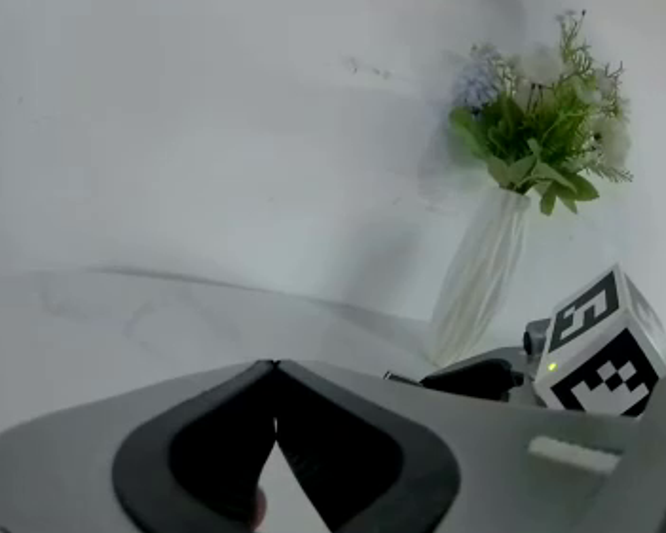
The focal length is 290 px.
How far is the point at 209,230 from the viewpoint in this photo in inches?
14.50

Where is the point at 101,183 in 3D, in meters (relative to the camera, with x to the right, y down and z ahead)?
(-0.348, -0.121, 0.331)

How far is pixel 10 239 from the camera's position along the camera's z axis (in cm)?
35.4

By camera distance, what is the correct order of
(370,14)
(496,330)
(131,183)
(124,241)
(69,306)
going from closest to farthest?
(69,306) < (370,14) < (131,183) < (124,241) < (496,330)

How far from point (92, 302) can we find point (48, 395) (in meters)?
0.136

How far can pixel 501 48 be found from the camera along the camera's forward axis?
297 mm

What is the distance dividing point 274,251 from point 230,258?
0.065 m

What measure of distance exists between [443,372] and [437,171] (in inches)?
9.34

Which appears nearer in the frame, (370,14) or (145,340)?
(145,340)

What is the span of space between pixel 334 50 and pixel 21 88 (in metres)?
0.545

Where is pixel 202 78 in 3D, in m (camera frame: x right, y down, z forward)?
(-0.161, -0.242, 0.291)

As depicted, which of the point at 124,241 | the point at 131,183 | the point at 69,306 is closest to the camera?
the point at 69,306

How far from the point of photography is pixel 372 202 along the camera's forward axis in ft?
1.201

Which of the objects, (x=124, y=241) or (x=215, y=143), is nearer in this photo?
(x=215, y=143)

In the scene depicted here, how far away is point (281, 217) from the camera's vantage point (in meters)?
0.367

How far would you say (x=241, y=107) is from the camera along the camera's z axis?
1.018 feet

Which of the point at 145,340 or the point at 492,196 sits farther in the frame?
the point at 492,196

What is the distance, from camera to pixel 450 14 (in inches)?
10.98

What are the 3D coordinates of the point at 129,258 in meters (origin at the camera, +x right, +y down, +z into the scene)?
(-0.316, -0.004, 0.378)

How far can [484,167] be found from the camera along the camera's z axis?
0.355 meters

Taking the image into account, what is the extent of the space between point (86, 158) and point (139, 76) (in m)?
0.157

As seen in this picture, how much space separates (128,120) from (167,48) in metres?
0.118

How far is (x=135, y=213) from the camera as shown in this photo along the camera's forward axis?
0.352m
